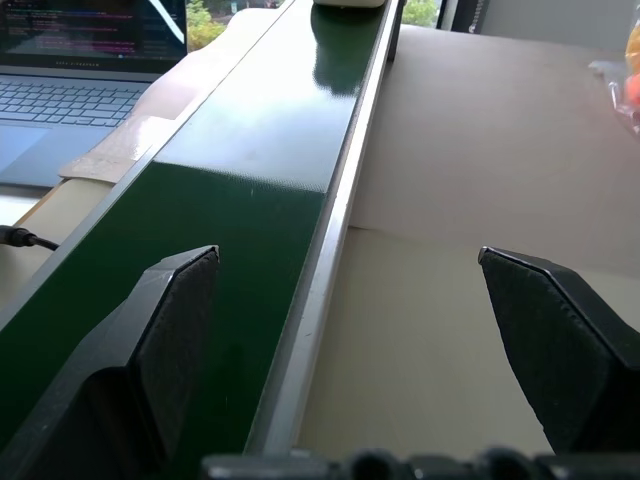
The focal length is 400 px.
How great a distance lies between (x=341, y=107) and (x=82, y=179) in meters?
0.143

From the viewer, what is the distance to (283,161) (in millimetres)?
166

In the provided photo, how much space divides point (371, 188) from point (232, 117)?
90 millimetres

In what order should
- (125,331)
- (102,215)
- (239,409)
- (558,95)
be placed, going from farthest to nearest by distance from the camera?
(558,95), (102,215), (239,409), (125,331)

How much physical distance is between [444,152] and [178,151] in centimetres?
17.4

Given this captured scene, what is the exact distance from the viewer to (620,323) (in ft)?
0.218

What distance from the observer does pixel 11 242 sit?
170 mm

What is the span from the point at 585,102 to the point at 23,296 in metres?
0.406

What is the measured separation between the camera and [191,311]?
8.2cm

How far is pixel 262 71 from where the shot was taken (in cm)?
23.2

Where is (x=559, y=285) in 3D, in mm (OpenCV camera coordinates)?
(46, 9, 75)

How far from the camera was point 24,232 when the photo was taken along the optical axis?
17.3cm

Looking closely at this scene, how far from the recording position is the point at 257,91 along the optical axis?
213 mm

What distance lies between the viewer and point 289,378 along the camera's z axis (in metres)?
0.101

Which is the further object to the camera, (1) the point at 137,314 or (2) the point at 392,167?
(2) the point at 392,167

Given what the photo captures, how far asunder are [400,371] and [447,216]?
101 millimetres

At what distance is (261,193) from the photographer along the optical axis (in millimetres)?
151

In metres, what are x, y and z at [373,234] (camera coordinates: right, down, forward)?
(0.028, -0.003, 0.207)

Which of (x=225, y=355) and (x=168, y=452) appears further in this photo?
(x=225, y=355)

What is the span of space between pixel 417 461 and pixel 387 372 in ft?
0.339

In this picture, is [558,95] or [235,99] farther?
[558,95]

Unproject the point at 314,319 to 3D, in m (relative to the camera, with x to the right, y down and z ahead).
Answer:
(-0.002, 0.023, 0.113)

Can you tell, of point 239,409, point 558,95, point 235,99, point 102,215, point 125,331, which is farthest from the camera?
point 558,95
